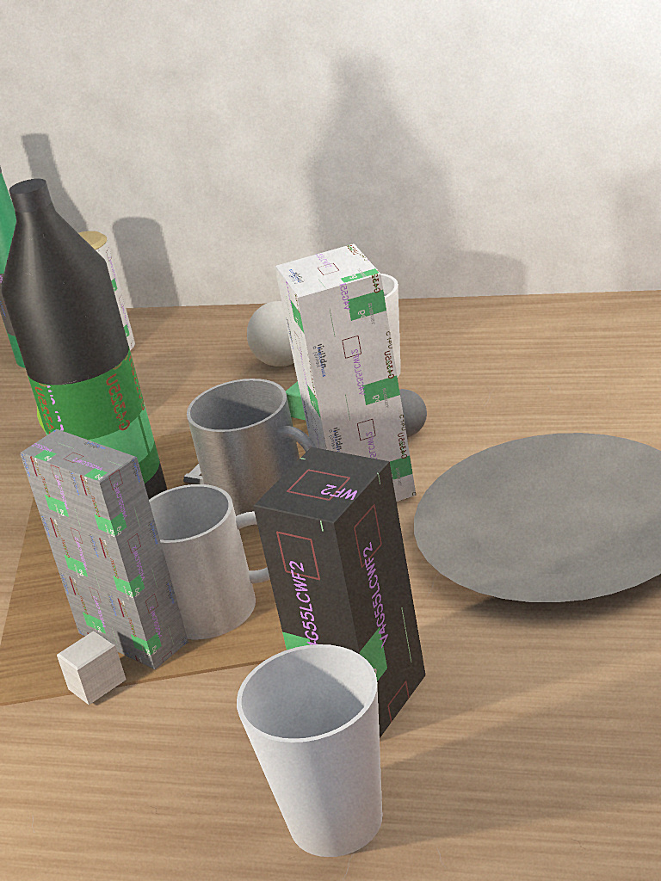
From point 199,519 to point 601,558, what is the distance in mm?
317

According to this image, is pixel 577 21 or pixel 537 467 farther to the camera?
pixel 577 21

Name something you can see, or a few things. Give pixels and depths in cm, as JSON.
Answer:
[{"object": "bottle", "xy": [74, 334], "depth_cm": 115.0}, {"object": "plate", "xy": [546, 518], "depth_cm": 116.8}]

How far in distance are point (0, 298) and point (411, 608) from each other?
0.718 metres

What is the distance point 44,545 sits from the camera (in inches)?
49.48

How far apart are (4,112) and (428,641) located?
822 mm

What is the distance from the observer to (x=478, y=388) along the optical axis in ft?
4.495

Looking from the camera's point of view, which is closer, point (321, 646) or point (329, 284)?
point (321, 646)

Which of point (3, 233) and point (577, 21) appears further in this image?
point (3, 233)

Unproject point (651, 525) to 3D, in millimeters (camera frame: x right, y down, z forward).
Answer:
(254, 67, 1133)

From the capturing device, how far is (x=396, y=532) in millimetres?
962

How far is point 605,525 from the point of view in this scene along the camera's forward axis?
1147mm

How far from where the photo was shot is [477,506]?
119.5cm

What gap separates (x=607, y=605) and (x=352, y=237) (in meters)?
0.605

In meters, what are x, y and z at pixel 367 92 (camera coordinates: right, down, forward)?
(0.037, -0.350, 1.440)

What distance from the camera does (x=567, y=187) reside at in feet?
4.736

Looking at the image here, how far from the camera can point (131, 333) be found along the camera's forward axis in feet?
5.091

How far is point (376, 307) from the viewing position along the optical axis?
1.131 meters
